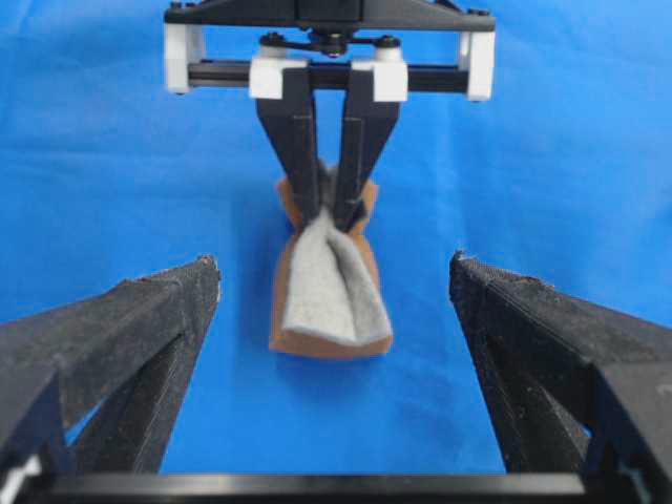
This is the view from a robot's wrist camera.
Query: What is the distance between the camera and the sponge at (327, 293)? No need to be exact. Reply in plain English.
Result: Seen from the camera, the sponge at (327, 293) lies at a depth of 0.30 metres.
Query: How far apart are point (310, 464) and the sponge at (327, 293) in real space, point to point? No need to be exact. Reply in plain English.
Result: In the real scene, point (310, 464) and the sponge at (327, 293) are separated by 0.08 metres, point to point.
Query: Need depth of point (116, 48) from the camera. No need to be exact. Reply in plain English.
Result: From where the picture was taken, point (116, 48) is about 0.43 metres away.
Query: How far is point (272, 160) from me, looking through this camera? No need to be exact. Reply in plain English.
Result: The distance between the lens and point (272, 160) is 0.39 metres.
